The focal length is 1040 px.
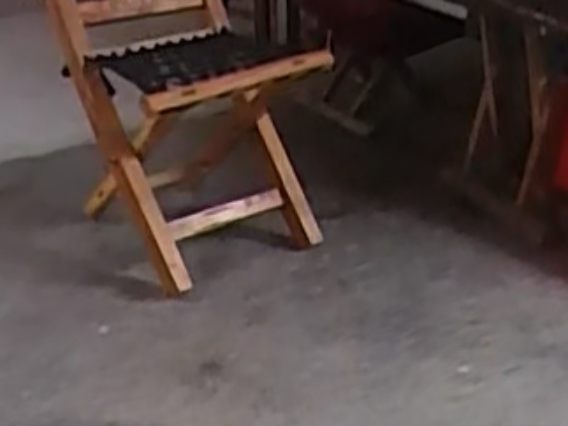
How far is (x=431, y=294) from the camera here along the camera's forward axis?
152.7 centimetres

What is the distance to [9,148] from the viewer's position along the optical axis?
1.993 metres

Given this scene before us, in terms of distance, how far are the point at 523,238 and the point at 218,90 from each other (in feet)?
1.939

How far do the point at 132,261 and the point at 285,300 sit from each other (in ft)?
0.808

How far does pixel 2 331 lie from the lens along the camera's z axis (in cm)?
142.5

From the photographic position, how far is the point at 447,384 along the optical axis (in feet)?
4.319

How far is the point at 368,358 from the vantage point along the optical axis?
4.615 ft

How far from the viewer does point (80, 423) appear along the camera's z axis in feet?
4.108

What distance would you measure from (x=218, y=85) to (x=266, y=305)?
322mm

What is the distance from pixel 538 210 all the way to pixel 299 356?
0.577 metres

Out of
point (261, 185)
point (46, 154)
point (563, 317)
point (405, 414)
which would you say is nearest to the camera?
point (405, 414)

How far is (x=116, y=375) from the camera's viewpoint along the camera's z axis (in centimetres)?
131.4

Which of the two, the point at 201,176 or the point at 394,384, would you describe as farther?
the point at 201,176

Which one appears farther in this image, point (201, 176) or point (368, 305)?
point (201, 176)

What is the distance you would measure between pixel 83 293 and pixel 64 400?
0.263 meters

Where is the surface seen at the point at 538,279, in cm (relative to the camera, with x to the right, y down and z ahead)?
(39.6, 10.2, 160.3)

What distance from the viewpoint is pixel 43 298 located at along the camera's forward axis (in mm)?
1517

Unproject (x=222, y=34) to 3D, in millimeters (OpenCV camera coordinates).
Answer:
(-101, -294, 1717)

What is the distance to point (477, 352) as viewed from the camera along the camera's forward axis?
138.2 cm

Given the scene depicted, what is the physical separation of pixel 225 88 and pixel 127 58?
0.690 ft

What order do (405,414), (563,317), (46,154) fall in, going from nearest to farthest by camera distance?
(405,414) → (563,317) → (46,154)

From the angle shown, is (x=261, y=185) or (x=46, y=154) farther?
(x=46, y=154)

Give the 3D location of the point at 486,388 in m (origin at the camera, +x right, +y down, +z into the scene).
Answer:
(0.258, 0.223, 1.319)
